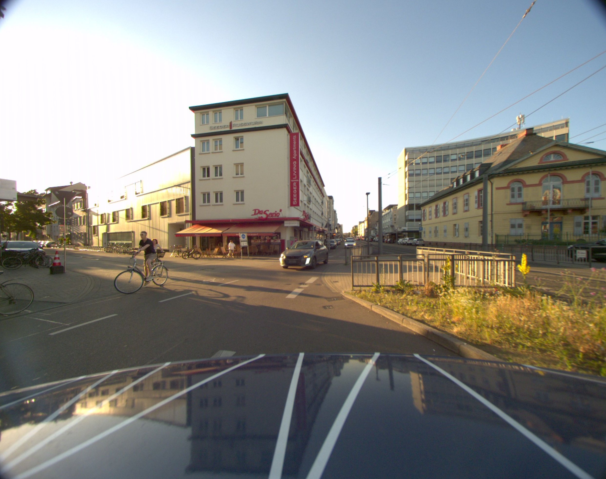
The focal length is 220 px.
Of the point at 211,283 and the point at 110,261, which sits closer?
the point at 211,283

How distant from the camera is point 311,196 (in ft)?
130

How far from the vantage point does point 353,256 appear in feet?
43.2

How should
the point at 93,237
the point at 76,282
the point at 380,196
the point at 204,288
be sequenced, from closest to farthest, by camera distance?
the point at 204,288, the point at 76,282, the point at 380,196, the point at 93,237

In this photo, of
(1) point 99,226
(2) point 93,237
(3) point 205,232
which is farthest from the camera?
(2) point 93,237

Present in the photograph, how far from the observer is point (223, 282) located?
8649 mm

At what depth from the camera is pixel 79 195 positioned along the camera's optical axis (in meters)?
55.3

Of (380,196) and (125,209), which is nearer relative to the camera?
(380,196)

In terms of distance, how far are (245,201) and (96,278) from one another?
1469cm

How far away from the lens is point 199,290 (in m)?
7.46

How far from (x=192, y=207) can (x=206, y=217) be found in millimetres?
2075

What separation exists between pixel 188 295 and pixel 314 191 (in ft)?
126

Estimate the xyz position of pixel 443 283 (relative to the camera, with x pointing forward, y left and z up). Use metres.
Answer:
(5.64, -3.55, -1.12)

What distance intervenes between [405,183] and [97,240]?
7516 centimetres

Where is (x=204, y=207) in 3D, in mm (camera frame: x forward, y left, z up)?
(24134, 10704, 3437)

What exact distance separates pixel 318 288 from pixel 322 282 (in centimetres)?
99

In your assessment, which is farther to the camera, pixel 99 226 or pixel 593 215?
pixel 99 226

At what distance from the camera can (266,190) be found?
22787 mm

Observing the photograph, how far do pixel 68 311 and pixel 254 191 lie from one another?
61.7 feet

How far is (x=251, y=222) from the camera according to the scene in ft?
73.5

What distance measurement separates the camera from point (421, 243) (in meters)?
42.6

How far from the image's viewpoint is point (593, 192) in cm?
2264

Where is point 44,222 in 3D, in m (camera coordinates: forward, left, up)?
(31.72, 36.98, 2.38)
